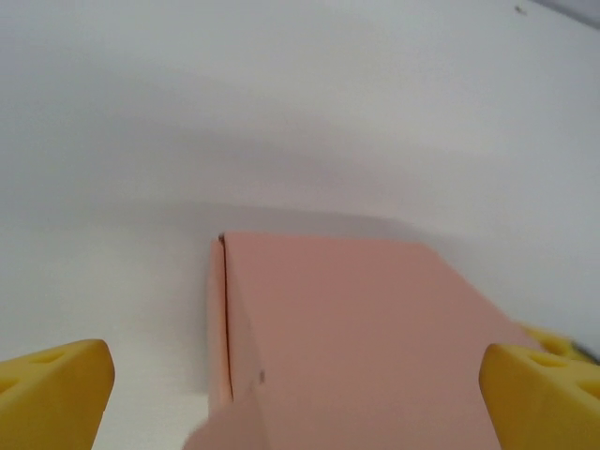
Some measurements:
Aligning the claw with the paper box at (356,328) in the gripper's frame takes 2.5 centimeters right and 4.8 centimeters down.
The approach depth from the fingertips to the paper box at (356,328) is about 6.6 centimeters.
